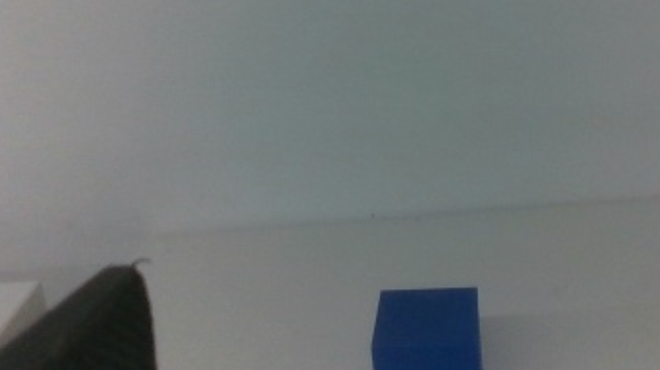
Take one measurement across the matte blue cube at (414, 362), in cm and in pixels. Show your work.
Physical size: about 5.0 cm
Opposite edges: (372, 364), (480, 361)
Size in pixels = sqrt((480 - 372)^2 + (364 - 361)^2) = 108 px
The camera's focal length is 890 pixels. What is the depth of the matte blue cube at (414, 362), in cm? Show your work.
Depth = focal length * physical size / size in pixels = 890 * 5.0 / 108 = 41.2 cm
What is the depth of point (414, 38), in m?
0.619
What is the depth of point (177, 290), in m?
0.592
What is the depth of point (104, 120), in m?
0.637
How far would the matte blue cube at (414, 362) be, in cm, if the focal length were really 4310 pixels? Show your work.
Depth = focal length * physical size / size in pixels = 4310 * 5.0 / 108 = 199.5 cm
